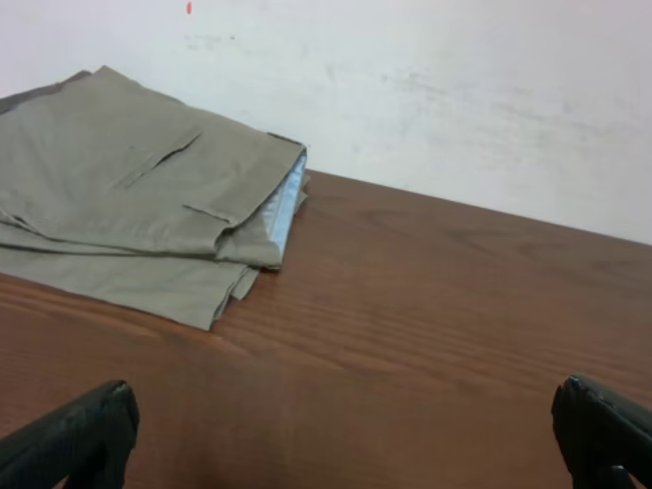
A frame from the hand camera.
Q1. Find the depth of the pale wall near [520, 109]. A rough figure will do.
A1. Approx. 54 centimeters

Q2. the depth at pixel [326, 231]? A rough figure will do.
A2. Approx. 48 centimeters

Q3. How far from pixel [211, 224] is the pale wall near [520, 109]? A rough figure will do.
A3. Approx. 41 centimeters

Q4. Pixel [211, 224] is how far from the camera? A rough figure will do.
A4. Approx. 38 centimeters

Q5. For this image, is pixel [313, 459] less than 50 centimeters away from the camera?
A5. Yes

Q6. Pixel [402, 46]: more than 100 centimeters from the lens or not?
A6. No

